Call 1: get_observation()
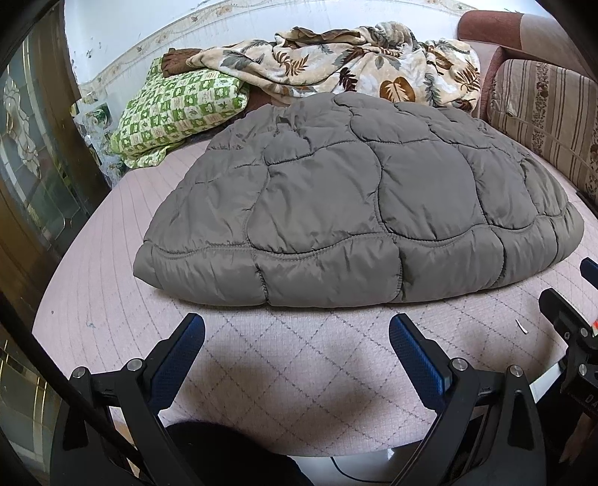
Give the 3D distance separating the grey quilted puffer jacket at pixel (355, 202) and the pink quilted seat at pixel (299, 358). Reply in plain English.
Around 12.5 cm, point to point.
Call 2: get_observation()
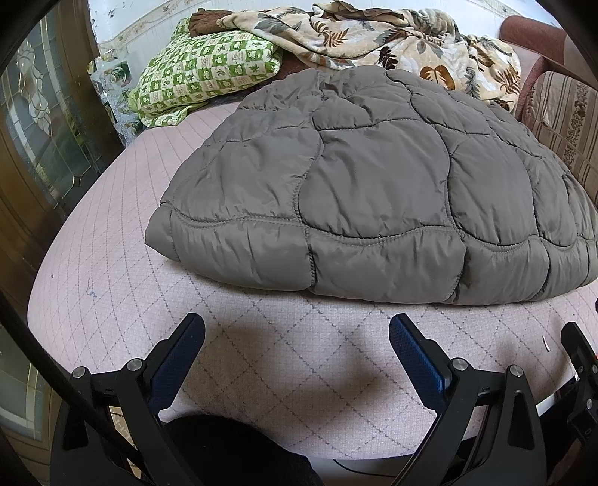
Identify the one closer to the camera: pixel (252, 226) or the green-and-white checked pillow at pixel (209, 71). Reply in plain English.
Pixel (252, 226), I think.
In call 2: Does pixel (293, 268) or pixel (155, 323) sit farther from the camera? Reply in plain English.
I think pixel (155, 323).
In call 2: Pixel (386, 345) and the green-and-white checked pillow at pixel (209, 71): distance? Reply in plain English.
Around 68.6 cm.
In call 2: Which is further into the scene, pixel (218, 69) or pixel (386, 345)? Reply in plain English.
Pixel (218, 69) is the farther one.
